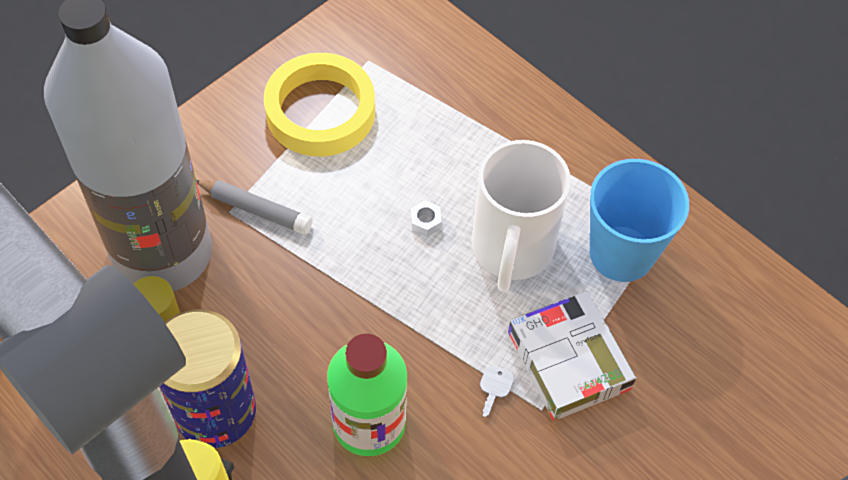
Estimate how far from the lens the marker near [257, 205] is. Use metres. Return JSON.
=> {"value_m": 1.049}
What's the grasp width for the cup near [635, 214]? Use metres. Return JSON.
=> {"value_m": 0.078}
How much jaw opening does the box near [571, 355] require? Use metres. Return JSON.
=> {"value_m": 0.076}
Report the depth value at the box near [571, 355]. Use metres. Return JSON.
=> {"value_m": 0.971}
